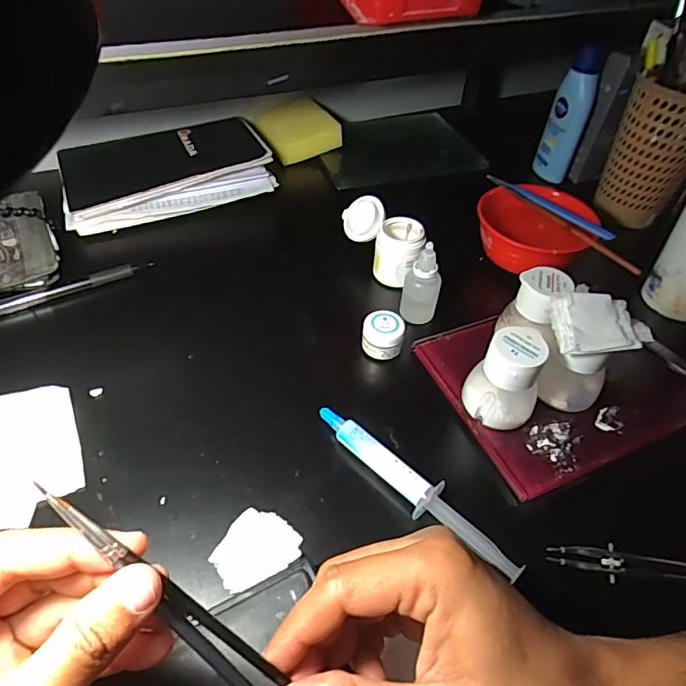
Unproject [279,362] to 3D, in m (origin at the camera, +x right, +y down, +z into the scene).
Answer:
(-0.050, 0.016, 0.406)

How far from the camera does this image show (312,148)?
0.617 m

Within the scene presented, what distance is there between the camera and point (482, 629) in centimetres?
19.0

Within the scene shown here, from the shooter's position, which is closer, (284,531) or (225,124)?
(284,531)

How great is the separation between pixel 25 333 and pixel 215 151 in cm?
26.7

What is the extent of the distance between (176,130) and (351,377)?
1.278 ft

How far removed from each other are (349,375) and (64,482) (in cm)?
20.8

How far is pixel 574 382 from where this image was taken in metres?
0.381

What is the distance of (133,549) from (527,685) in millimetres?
151

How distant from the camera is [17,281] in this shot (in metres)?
0.430

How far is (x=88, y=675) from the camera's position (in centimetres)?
16.6

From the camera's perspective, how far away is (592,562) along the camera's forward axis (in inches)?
12.02

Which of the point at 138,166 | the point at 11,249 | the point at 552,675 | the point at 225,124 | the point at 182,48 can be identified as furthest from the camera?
the point at 225,124

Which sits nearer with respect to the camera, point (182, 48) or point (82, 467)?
point (82, 467)

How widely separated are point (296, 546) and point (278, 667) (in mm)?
100

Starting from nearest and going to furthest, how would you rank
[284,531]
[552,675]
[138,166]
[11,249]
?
[552,675]
[284,531]
[11,249]
[138,166]

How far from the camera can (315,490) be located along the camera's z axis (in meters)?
0.336

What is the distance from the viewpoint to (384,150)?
2.083 ft

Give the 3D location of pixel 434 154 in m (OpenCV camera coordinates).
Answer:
(0.114, -0.234, 0.632)

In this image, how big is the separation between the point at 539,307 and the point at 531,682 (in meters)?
0.248

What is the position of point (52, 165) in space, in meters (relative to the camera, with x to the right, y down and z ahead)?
(-0.314, -0.192, 0.554)

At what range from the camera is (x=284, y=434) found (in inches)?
14.28

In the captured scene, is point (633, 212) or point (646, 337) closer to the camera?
point (646, 337)
